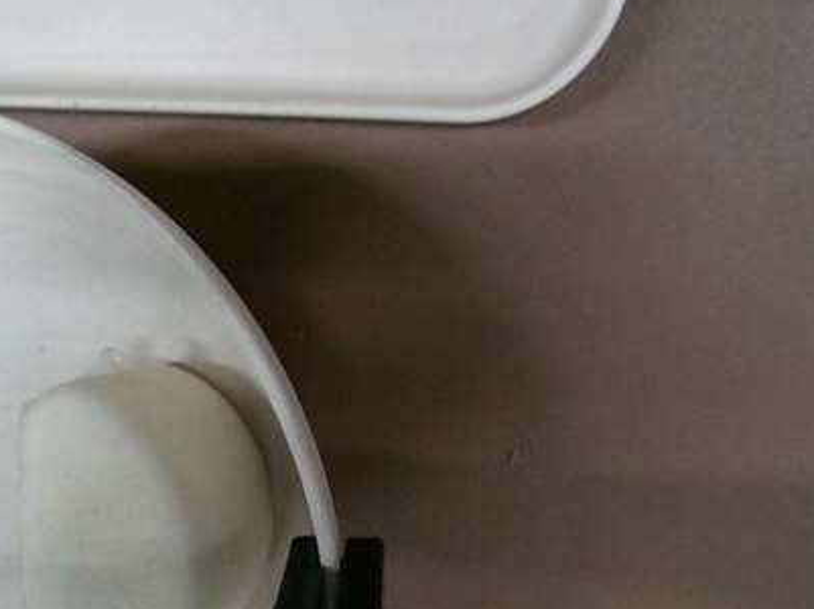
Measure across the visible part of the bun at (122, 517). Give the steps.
True size ~ 5.3 cm
Opposite edges: (19, 517), (273, 517)
Apparent size = 273 - 19 = 254 px
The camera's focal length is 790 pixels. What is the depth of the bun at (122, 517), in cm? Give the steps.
Depth = focal length * true size / apparent size = 790 * 5.3 / 254 = 16.5 cm
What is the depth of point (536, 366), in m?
0.20
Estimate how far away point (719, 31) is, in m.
0.17
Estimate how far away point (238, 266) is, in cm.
21.3
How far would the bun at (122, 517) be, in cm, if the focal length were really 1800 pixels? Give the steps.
Depth = focal length * true size / apparent size = 1800 * 5.3 / 254 = 37.6 cm
